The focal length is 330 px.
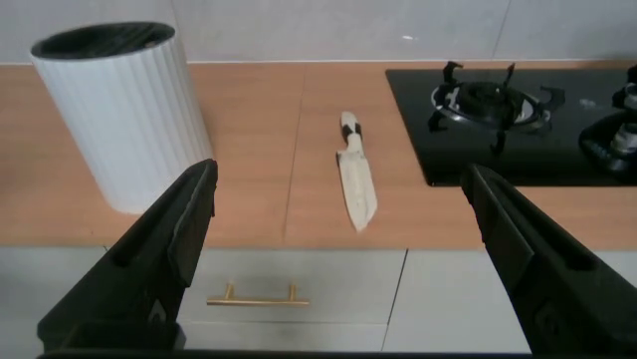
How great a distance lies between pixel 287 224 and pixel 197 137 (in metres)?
0.166

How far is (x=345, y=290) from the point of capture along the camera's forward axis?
1.529ft

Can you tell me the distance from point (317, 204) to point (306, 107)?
0.283 meters

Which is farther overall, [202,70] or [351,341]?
[202,70]

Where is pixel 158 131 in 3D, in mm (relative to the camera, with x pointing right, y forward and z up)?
(-176, 363, 54)

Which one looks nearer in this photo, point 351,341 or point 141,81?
point 141,81

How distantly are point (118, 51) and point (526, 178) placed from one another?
20.80 inches

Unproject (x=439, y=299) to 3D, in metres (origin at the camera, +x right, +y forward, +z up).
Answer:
(0.183, 0.482, -0.178)

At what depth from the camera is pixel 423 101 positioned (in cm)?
64.4

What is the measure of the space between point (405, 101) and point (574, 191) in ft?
1.054

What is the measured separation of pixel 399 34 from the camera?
0.801 m

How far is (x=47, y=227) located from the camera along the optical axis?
39.6 cm

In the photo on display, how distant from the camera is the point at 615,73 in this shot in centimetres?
75.7

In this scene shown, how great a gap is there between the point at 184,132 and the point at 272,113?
0.804ft

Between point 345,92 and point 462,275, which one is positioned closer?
point 462,275

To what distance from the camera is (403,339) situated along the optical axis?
578 millimetres

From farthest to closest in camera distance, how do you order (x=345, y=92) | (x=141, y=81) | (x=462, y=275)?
(x=345, y=92), (x=462, y=275), (x=141, y=81)

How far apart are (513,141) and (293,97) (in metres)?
0.412

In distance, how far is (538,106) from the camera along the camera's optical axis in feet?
1.995

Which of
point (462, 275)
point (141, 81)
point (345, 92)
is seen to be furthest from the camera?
point (345, 92)

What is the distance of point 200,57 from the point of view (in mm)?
856

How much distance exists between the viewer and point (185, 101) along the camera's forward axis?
15.25 inches

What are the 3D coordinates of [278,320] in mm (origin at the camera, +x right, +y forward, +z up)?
(-62, 530, -229)
